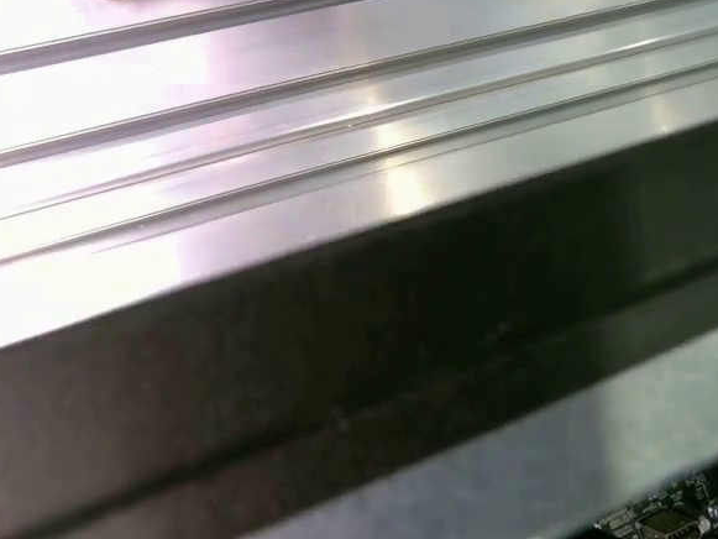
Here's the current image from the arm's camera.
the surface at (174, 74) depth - 19.6 centimetres
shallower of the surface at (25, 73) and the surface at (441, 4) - the surface at (25, 73)
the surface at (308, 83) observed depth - 20.6 centimetres
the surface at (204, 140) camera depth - 19.5 centimetres
